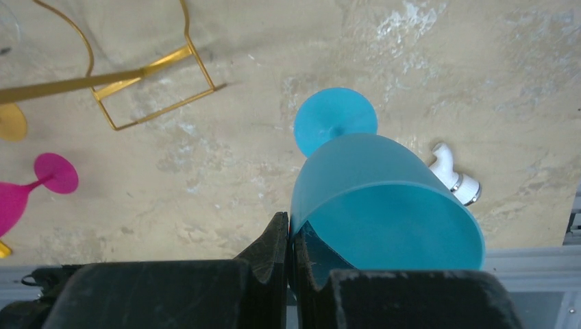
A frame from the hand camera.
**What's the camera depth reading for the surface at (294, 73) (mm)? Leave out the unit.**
385

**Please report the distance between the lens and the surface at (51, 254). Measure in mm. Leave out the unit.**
566

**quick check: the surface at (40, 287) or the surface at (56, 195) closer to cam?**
surface at (56, 195)

